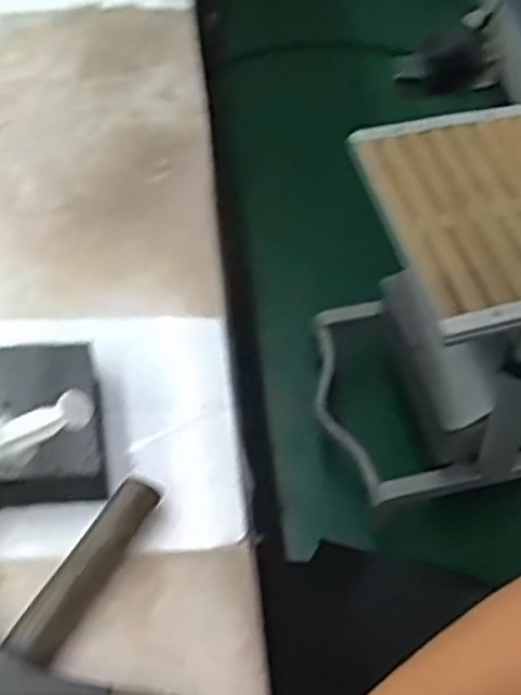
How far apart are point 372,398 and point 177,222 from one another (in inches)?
27.88

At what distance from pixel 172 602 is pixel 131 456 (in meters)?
0.098

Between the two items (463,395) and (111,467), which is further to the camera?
(463,395)

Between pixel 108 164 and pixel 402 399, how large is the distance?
68.7 centimetres

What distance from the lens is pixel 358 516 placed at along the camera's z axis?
1184 mm

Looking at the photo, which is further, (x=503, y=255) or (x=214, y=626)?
(x=503, y=255)

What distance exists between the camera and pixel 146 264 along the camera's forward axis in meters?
0.596

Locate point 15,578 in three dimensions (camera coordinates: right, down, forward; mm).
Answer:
(-131, 126, 441)

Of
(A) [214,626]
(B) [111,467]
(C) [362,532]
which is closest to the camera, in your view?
(A) [214,626]

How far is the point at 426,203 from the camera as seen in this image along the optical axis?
101.4 centimetres

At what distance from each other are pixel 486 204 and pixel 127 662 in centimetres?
78.3

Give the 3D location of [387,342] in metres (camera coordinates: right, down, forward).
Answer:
(0.207, -0.007, 1.279)

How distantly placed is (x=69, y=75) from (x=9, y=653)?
1.674ft

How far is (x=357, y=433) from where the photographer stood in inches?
49.21

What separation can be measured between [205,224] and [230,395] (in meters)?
0.152

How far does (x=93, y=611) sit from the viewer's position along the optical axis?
0.422 metres

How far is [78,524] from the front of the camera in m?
0.460

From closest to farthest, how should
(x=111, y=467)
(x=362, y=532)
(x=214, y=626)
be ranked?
(x=214, y=626) < (x=111, y=467) < (x=362, y=532)

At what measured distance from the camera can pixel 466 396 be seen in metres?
1.074

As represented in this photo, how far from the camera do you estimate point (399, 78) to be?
6.334ft

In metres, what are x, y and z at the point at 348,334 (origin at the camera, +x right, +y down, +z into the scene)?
(0.153, -0.020, 1.357)

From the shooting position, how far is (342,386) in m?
1.313
